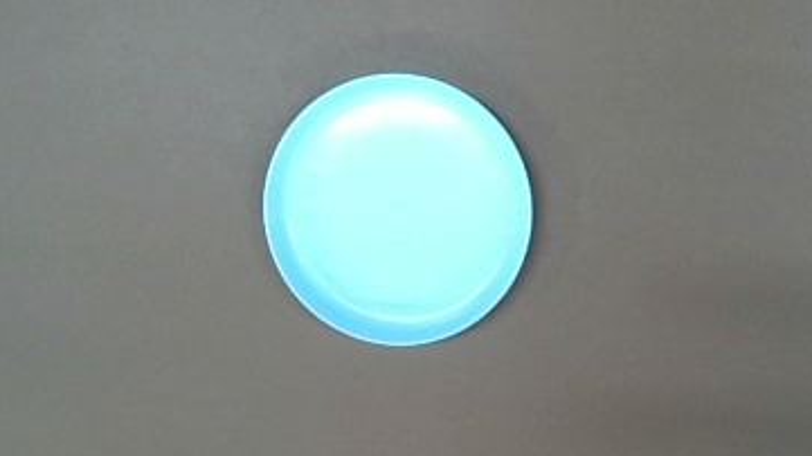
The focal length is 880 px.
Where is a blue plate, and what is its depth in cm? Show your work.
Location: (399, 210)
Edges: (399, 75), (399, 347)
Size in pixels = 347 - 75 = 272 px
Actual size ~ 18.5 cm
Depth = focal length * actual size / size in pixels = 880 * 18.5 / 272 = 59.9 cm
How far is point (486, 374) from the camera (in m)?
0.631
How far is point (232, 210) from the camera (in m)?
0.617
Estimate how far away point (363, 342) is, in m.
0.632
